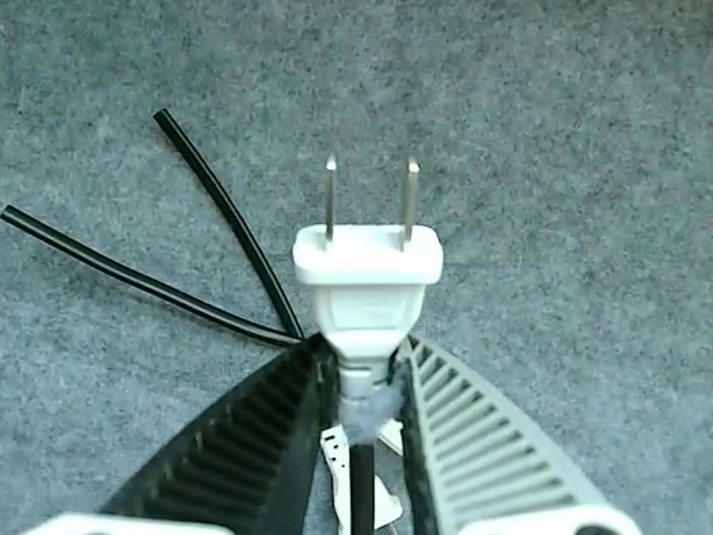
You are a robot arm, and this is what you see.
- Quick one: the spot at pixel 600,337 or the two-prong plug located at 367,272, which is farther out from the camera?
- the spot at pixel 600,337
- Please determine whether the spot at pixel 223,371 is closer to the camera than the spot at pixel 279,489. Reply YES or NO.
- NO
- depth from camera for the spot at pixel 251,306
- about 23 centimeters
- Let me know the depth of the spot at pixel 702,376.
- about 23 centimeters
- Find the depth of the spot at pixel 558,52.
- about 23 centimeters
